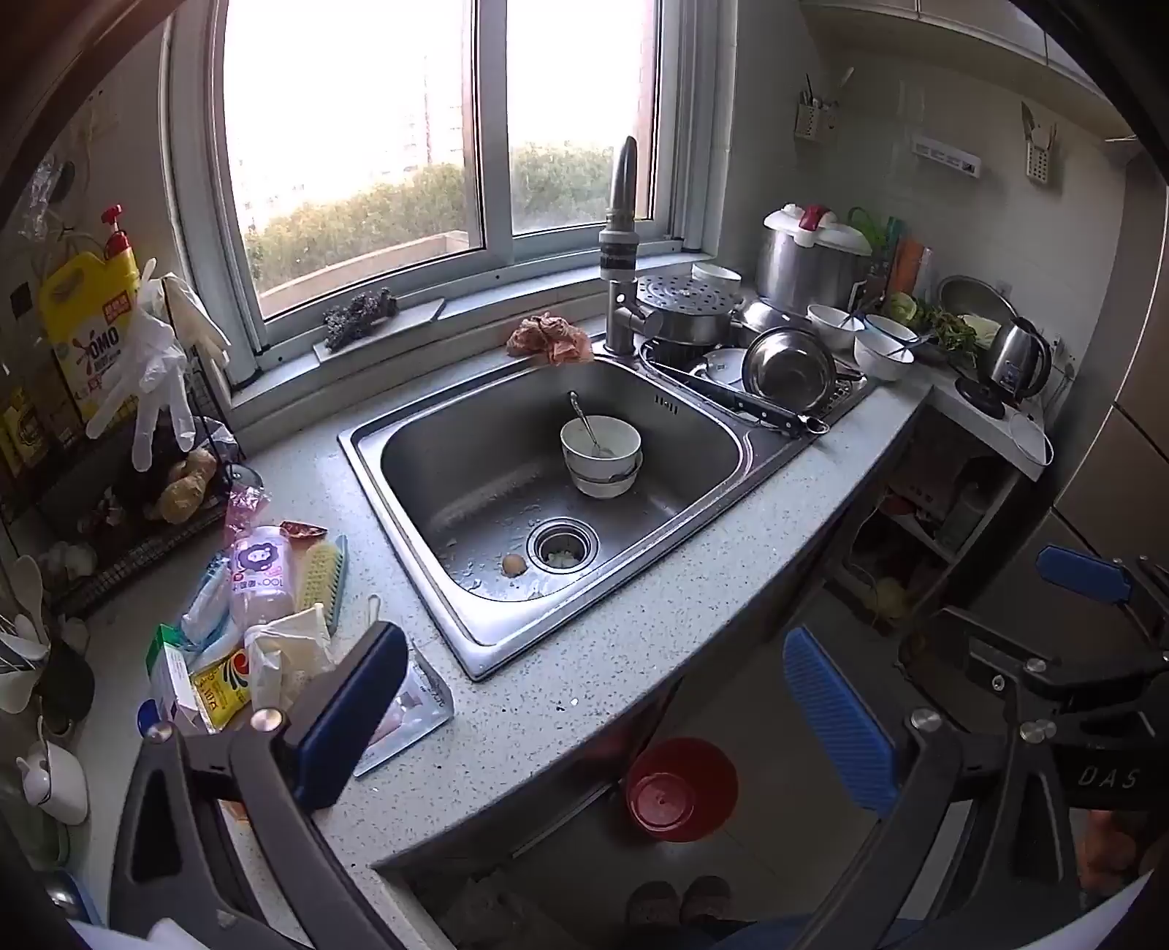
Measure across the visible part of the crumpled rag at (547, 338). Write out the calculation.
Physical size ≈ 12.9 cm
Edge pixels: (513, 331), (591, 347)
Size in the image = √((591 - 513)² + (347 - 331)²) = 80 px
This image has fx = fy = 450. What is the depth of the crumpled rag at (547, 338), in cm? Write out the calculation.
Depth = focal length · physical size / size in the image = 450 · 12.9 / 80 = 72.6 cm
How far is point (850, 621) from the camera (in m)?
1.183
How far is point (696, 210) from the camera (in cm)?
90.7
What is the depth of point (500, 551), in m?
0.661
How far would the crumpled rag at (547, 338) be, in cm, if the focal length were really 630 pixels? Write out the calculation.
Depth = focal length · physical size / size in the image = 630 · 12.9 / 80 = 101.6 cm
